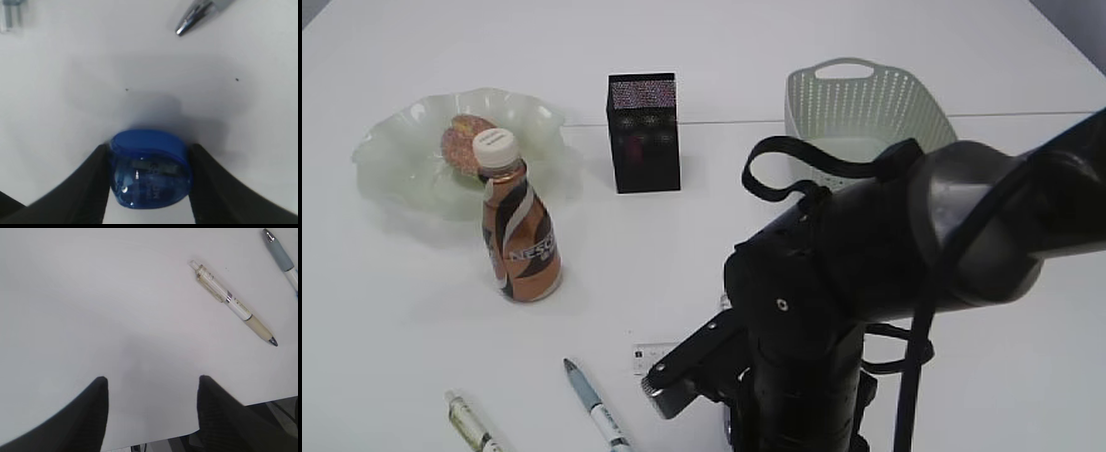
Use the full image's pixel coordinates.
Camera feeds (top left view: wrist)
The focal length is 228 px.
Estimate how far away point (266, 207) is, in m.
0.066
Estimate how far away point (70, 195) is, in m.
0.072
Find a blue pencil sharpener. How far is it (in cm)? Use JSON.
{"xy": [150, 169], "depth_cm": 10.1}
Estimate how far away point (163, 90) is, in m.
0.106
